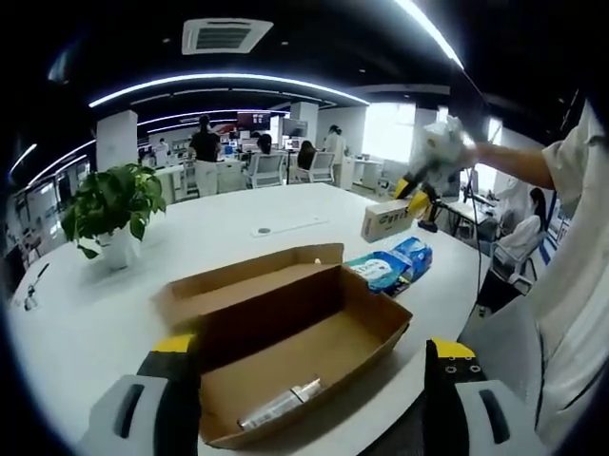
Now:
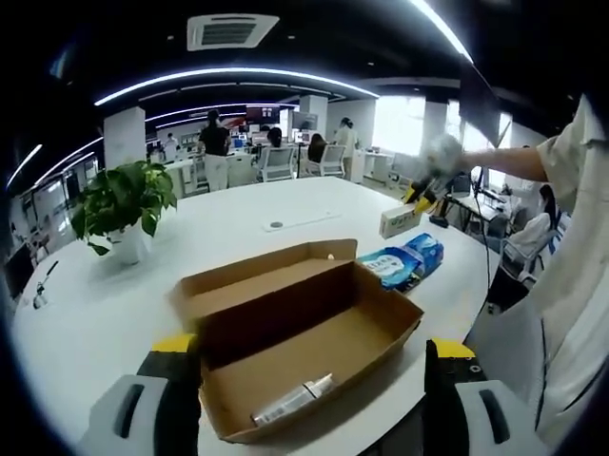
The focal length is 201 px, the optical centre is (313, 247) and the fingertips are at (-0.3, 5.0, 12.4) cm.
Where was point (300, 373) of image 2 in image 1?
[287, 377]
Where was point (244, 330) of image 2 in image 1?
[231, 334]
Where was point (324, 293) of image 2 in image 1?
[310, 297]
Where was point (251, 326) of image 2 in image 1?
[238, 330]
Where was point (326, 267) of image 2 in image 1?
[313, 271]
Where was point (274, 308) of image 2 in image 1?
[261, 312]
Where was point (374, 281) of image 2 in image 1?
[361, 285]
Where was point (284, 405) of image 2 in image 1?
[271, 410]
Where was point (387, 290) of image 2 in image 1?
[375, 293]
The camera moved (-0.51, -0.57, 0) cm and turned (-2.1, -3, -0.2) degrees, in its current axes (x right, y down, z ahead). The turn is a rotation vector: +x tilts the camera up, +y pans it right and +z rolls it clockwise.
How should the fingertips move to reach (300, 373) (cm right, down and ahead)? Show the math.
Match in image 1: (287, 377)
Lens distortion: too large to triangulate
Depth by eye ~ 24.7 cm
Right of the camera ~ -2.0 cm
Down from the camera ~ 18.0 cm
From the fingertips = (right, down, depth) - fingertips = (-2.0, 18.0, 24.7) - (-0.3, 5.0, 12.4) = (-1.7, 13.0, 12.3) cm
Would the fingertips close on that exact spot? no
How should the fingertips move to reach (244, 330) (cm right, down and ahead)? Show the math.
Match in image 1: (231, 334)
Lens distortion: too large to triangulate
Depth by eye ~ 26.1 cm
Right of the camera ~ -10.1 cm
Down from the camera ~ 11.9 cm
From the fingertips = (right, down, depth) - fingertips = (-10.1, 11.9, 26.1) - (-0.3, 5.0, 12.4) = (-9.8, 6.9, 13.7) cm
Would the fingertips close on that exact spot? no
